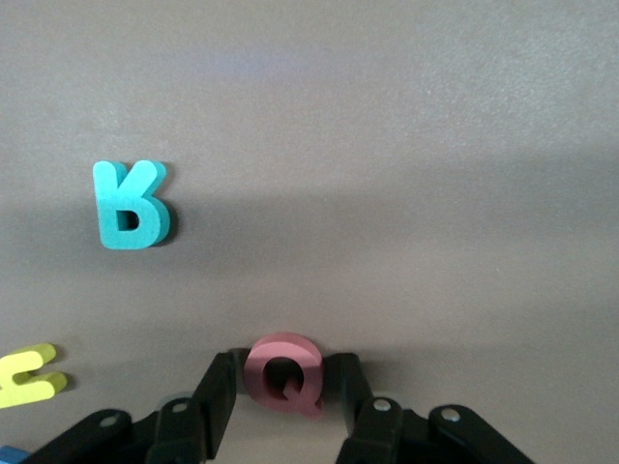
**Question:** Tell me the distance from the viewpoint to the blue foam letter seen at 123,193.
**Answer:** Maybe 139 millimeters.

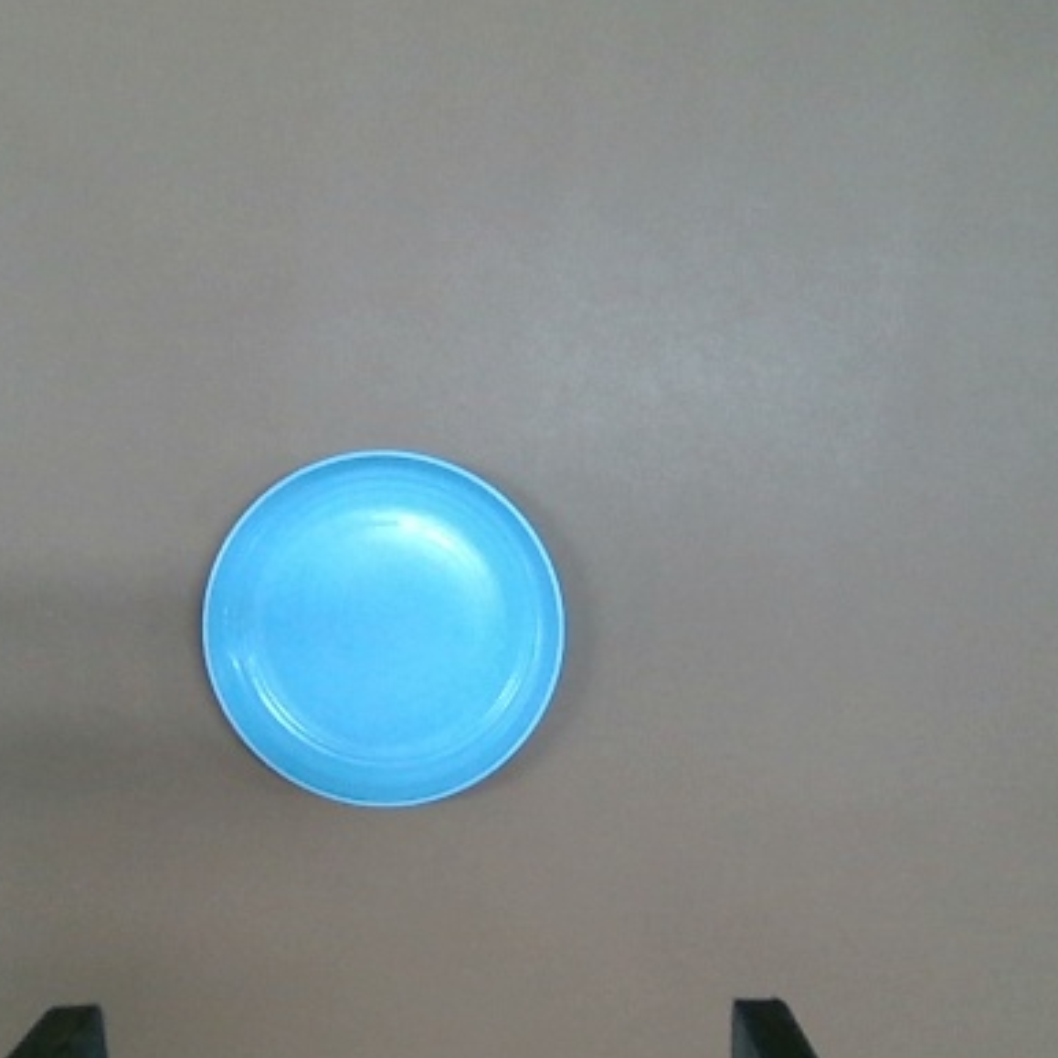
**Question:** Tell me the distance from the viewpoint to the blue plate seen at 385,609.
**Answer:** Maybe 595 millimeters.

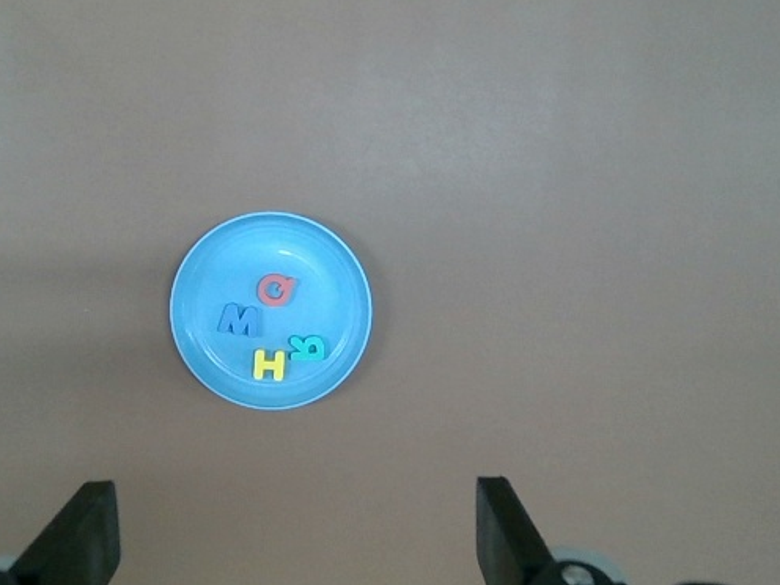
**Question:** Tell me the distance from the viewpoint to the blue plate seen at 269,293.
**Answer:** Maybe 609 millimeters.

